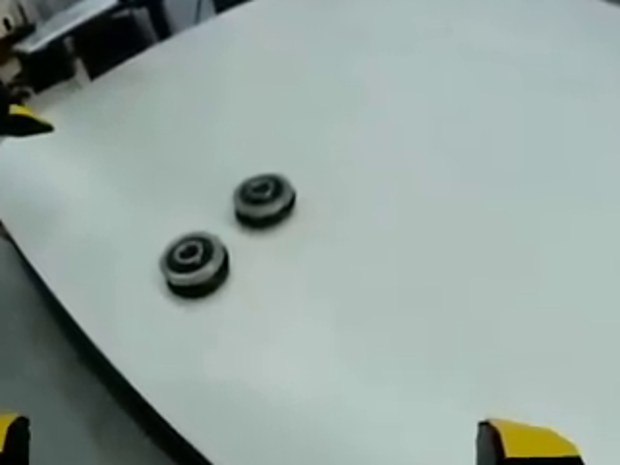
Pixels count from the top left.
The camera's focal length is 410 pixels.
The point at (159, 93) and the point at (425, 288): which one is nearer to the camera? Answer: the point at (425, 288)
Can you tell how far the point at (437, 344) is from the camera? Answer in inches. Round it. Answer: 8 inches
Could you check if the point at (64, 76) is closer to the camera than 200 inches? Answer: yes
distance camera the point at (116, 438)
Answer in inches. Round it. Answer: 7 inches
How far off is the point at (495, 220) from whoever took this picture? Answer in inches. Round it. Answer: 10 inches
